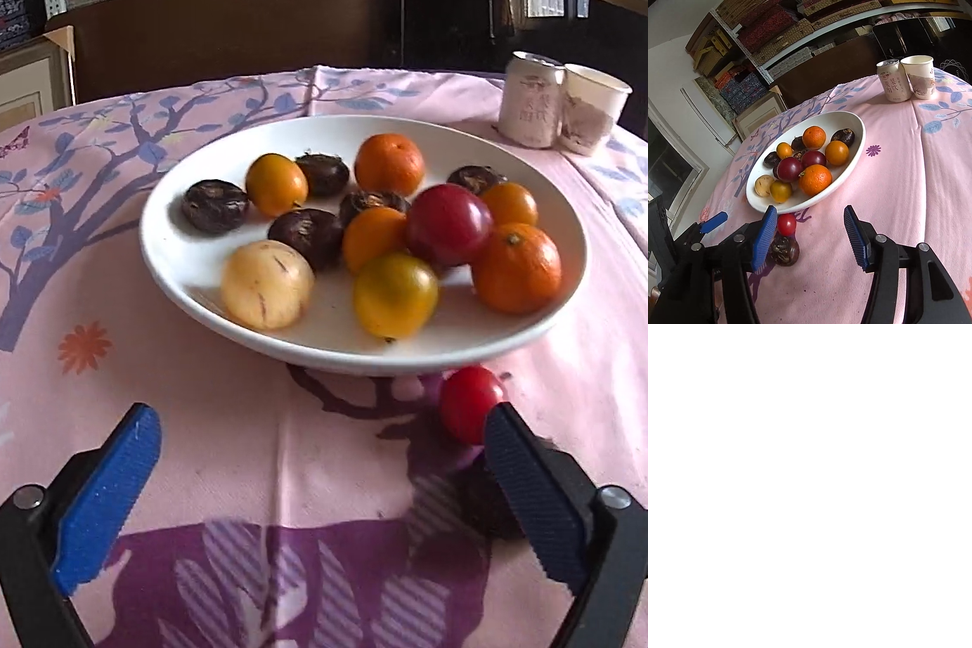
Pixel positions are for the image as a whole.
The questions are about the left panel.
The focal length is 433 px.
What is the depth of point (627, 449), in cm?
15.1
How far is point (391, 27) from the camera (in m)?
0.99
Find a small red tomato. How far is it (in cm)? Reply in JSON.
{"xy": [470, 403], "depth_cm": 15.2}
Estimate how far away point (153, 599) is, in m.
0.11
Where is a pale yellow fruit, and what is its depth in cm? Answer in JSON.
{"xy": [266, 284], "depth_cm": 17.7}
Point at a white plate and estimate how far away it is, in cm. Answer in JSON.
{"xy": [194, 273], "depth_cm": 21.8}
